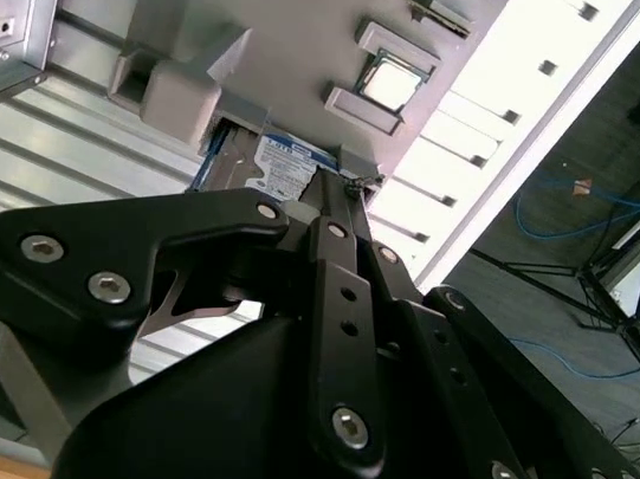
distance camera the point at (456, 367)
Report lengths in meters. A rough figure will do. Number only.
0.09
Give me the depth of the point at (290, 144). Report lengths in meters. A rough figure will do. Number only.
0.32
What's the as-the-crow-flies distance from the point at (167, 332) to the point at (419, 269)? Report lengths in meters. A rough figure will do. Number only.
0.26
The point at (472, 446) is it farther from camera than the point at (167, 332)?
no
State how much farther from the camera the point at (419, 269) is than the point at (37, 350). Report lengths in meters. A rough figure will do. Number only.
0.35
